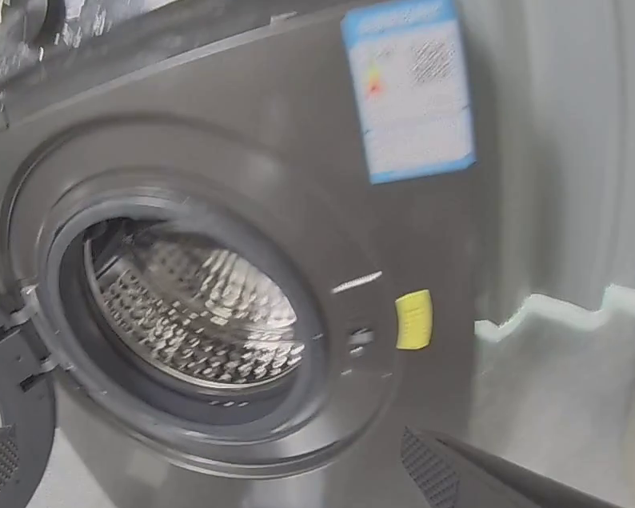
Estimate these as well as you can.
1. dist the spot at [542, 93] to the spot at [318, 238], in metres?
Approximately 0.739 metres
2. dist the spot at [297, 285] to the spot at [22, 360], in metres?
Approximately 0.354 metres
3. dist the spot at [56, 204] to the spot at [70, 231], in metres?
Approximately 0.033 metres
4. How far into the scene is the spot at [318, 238], counting from the camera, in metres?
Approximately 0.331 metres
5. The spot at [70, 231] closer than 0.5 metres to the lens? (Y/N)
Y
6. Can you tell how far the spot at [542, 93] is from the camera, in metres?
Approximately 0.806 metres
